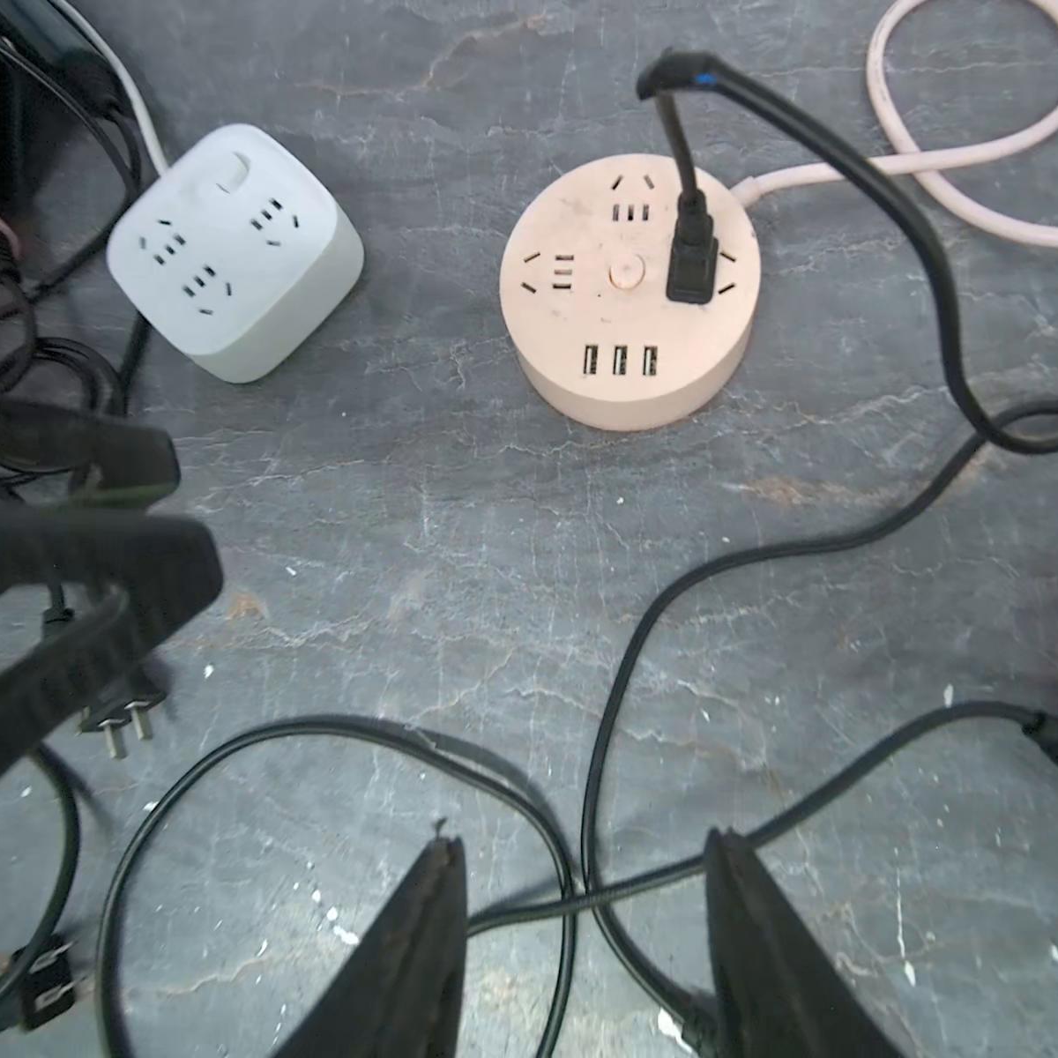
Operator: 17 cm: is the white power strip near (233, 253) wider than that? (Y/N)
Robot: N
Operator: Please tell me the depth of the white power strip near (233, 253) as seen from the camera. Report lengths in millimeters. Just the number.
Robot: 270
